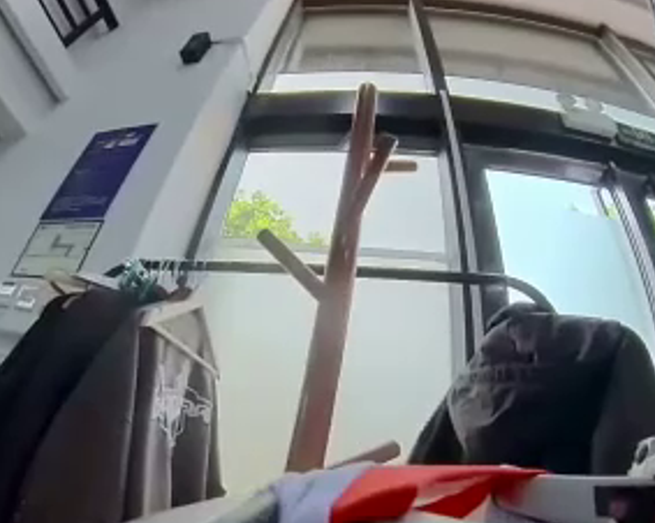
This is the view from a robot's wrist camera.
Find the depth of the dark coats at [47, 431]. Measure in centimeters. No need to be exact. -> 33 cm
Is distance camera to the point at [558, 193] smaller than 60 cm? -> No
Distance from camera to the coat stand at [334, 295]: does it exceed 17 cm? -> Yes
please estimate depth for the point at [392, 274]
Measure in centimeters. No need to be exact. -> 73 cm
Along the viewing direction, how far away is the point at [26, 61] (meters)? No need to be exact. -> 1.30 m
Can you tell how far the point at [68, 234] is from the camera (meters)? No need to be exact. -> 0.89 m
